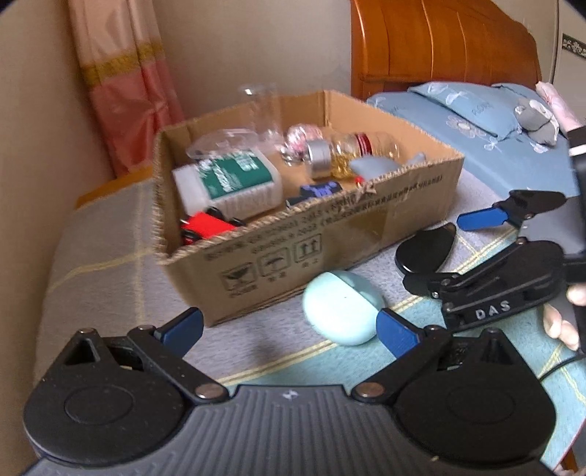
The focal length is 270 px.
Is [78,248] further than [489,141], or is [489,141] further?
[489,141]

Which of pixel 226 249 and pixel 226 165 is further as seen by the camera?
pixel 226 165

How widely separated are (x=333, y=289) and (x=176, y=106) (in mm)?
754

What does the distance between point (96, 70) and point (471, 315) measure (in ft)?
2.563

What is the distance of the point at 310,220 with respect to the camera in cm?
16.1

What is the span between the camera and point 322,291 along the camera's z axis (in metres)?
0.185

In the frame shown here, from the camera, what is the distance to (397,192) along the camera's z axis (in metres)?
0.182

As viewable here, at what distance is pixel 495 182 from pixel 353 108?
17.93 inches

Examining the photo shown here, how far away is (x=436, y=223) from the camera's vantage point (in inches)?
9.72

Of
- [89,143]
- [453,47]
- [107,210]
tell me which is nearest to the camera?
[107,210]

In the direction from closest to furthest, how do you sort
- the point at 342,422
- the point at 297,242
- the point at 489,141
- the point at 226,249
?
the point at 342,422
the point at 226,249
the point at 297,242
the point at 489,141

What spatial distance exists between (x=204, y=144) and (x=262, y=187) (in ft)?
0.382

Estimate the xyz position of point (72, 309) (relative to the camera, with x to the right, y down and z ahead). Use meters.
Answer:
(-0.212, 0.063, 0.199)

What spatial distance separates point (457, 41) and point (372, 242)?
52.66 inches

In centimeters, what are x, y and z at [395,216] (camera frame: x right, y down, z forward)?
(8.2, -2.2, 19.9)

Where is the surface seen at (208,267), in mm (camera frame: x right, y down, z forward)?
(-46, 13, 149)

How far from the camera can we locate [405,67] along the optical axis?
33.29 inches

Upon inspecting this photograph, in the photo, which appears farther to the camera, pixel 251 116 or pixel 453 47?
pixel 453 47

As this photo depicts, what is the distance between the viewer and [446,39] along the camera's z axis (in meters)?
0.802

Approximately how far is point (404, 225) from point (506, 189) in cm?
50.8

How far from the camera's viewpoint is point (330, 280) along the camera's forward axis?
0.620 ft

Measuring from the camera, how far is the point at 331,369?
0.166 meters

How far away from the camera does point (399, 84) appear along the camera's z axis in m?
0.889
